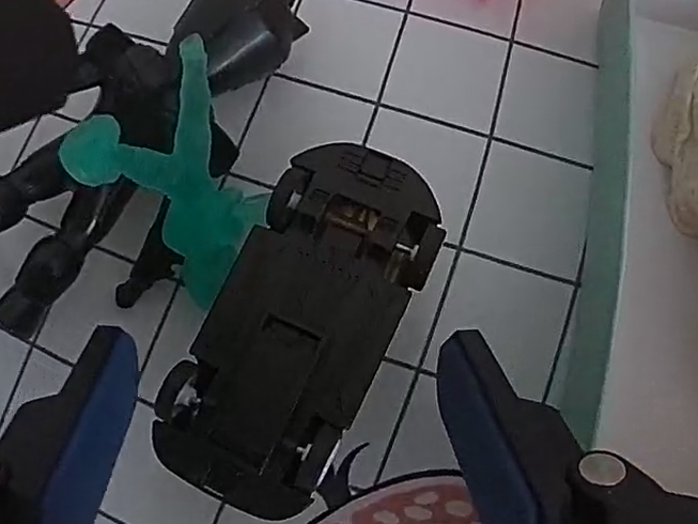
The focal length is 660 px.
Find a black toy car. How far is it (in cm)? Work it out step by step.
Pixel: (290, 347)
Opposite edges: (224, 283), (377, 366)
Apparent size = sqrt((377 - 224)^2 + (366 - 283)^2) = 174 px
True size ≈ 3.3 cm
Depth = focal length * true size / apparent size = 660 * 3.3 / 174 = 12.5 cm
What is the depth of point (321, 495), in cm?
12.9
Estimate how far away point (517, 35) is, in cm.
16.4
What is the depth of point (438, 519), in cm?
12.3
